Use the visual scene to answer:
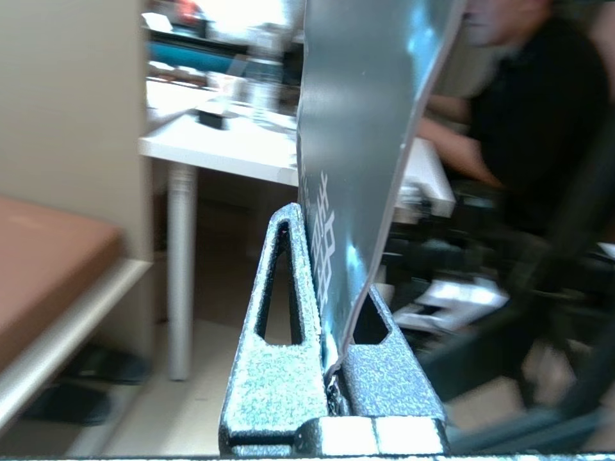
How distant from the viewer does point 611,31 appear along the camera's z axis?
5.640 feet

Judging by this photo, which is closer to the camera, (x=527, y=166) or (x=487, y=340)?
(x=487, y=340)

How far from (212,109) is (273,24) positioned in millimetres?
280

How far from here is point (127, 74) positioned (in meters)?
0.75

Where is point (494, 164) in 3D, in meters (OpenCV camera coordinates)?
(0.462, -0.166, 1.096)

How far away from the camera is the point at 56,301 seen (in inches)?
27.91

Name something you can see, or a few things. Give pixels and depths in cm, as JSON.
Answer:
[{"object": "person", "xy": [535, 115], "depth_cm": 104.1}]

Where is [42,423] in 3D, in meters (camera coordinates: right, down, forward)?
(-0.609, 0.445, 0.897)

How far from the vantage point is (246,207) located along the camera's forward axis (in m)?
2.09

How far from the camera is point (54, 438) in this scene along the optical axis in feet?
2.88

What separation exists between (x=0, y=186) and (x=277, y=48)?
73.2 centimetres

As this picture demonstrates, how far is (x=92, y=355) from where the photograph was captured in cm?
105.5

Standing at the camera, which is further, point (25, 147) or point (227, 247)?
point (227, 247)

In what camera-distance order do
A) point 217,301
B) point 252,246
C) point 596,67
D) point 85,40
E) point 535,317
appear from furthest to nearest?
point 252,246, point 217,301, point 596,67, point 85,40, point 535,317

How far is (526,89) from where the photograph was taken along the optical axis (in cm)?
104.6

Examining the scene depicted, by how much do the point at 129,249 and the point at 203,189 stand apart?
1185 millimetres

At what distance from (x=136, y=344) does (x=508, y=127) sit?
3.615ft

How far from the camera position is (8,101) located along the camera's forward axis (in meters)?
0.81
